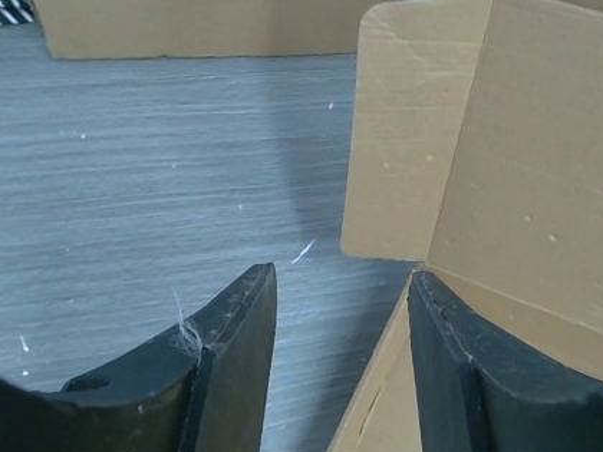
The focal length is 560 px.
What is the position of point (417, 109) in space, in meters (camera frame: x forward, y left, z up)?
(0.264, -0.055, 0.055)

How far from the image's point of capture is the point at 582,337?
29.5 cm

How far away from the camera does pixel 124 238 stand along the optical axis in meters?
0.389

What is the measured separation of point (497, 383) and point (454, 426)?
0.047 ft

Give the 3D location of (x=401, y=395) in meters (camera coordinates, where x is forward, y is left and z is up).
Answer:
(0.386, -0.069, -0.116)

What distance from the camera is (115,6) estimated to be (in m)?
0.385

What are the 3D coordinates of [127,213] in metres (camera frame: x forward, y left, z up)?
(0.395, 0.119, 0.009)

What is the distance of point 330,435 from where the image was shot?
372 mm

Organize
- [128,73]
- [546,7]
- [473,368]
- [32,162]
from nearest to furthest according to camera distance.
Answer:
[473,368], [546,7], [32,162], [128,73]

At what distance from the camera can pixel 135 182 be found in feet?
1.321

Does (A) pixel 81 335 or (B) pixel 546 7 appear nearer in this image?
(B) pixel 546 7

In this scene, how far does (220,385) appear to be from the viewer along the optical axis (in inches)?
3.32

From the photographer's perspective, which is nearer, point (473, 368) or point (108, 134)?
point (473, 368)

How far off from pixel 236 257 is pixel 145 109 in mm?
130

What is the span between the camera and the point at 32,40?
16.63 inches

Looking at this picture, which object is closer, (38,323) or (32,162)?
(38,323)

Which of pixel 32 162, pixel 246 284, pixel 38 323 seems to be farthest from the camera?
pixel 32 162

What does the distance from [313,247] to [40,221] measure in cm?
18.4

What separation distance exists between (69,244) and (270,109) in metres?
0.173

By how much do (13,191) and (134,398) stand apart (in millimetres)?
368

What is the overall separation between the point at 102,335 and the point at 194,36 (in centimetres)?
22.0

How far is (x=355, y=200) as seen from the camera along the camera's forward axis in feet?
1.021

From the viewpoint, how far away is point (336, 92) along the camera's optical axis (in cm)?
45.2
